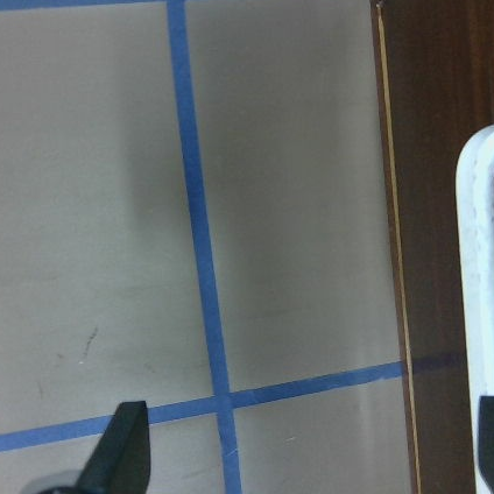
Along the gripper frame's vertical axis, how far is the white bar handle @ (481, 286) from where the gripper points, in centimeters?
up by 3 cm
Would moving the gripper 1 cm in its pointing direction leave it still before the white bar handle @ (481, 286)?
yes
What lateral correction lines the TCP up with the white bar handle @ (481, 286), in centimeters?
right by 6 cm
